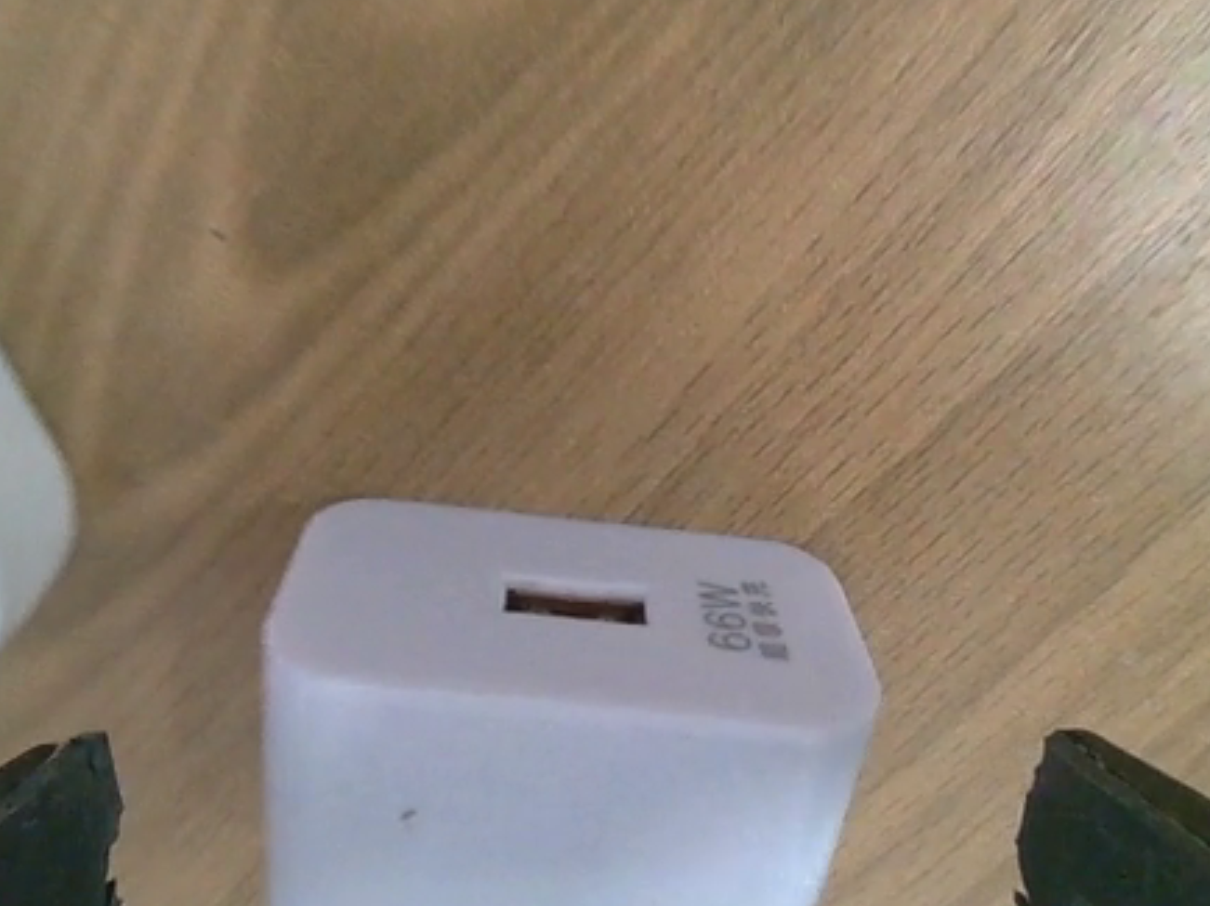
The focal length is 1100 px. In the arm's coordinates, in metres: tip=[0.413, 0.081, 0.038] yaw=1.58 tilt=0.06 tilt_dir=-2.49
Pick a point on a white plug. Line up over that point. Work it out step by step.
White plug: at (564, 748)
Spot straight below the gripper: (564, 805)
Offset right in the image: about 0.000 m
Offset up in the image: about 0.011 m
Image right, in the arm's axes = (cos(yaw), sin(yaw)) = (cos(1.58), sin(1.58)) = (-0.009, 1.000)
Image up, in the arm's axes = (-sin(yaw), cos(yaw)) = (-1.000, -0.009)
Move = offset right * image right + offset up * image up = 0.000 * (-0.009, 1.000) + 0.011 * (-1.000, -0.009) = (-0.011, 0.000) m
Goal = tip + move = (0.413, 0.081) + (-0.011, 0.000) = (0.402, 0.081) m
Length of the move = sqrt((-0.011)^2 + 0.000^2) = 0.011 m
Lined up before the move (within 0.02 m)? 0.011 < 0.02, so yes
